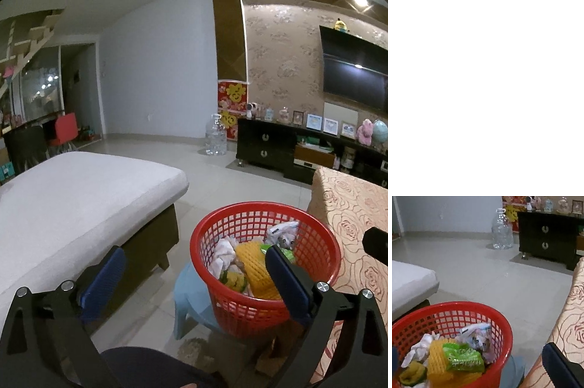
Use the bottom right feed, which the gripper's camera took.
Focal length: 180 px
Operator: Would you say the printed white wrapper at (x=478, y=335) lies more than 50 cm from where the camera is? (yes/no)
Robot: no
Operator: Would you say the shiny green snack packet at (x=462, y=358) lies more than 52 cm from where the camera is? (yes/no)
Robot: no
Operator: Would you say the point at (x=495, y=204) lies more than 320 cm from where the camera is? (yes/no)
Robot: no
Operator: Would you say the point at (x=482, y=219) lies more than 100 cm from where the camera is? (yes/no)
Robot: yes
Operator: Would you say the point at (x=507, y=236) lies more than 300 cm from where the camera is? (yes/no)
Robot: no
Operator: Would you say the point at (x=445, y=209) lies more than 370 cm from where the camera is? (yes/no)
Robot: no
